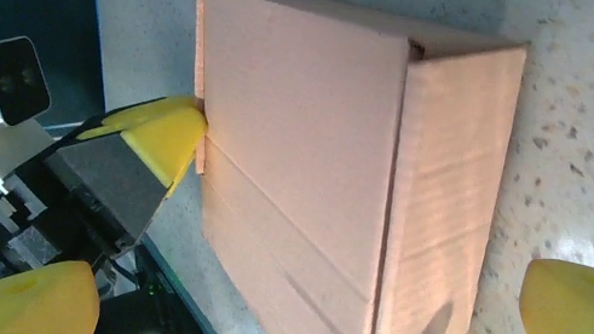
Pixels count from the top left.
[request] Is the box @ (351, 159) less than 2.3cm from where the fingers end?
[reply] No.
